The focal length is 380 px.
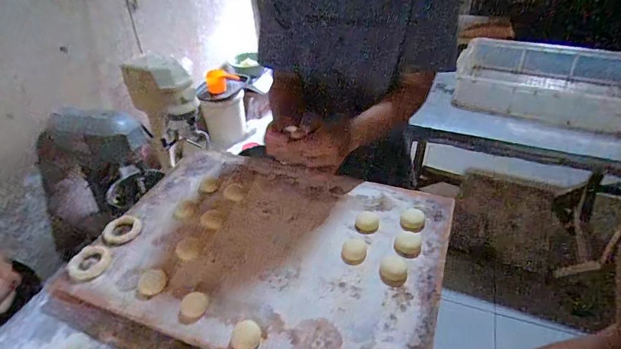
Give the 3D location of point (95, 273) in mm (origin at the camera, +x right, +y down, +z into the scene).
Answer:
(-373, 172, 666)

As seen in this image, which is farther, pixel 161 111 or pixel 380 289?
pixel 161 111

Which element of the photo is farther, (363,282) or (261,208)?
(261,208)

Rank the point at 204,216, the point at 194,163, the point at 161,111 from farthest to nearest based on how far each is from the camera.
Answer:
1. the point at 161,111
2. the point at 194,163
3. the point at 204,216

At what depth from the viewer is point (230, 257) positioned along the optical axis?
26.29 inches

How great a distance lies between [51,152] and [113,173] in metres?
0.277

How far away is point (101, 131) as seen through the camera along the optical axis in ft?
5.983

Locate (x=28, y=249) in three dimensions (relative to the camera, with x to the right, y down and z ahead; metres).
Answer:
(-1.330, 0.354, 1.812)

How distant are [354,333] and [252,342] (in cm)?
14.5

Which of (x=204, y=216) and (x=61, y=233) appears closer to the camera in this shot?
(x=204, y=216)

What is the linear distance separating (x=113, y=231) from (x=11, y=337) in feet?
0.732

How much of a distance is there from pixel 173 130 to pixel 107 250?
175.9 cm

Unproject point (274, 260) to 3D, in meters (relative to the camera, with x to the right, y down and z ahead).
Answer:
(-0.062, 0.147, 0.658)

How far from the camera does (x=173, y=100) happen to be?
7.134 feet

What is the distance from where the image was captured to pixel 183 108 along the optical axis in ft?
7.256

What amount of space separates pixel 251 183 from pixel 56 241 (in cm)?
156.7

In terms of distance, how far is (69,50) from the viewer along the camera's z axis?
7.186ft

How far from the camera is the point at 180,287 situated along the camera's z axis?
63.5 centimetres

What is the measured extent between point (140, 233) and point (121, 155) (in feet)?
4.322

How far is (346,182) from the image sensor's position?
820 mm

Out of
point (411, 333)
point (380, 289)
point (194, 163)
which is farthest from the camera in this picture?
point (194, 163)

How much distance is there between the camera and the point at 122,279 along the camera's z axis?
657 millimetres

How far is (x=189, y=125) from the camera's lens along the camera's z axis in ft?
7.733
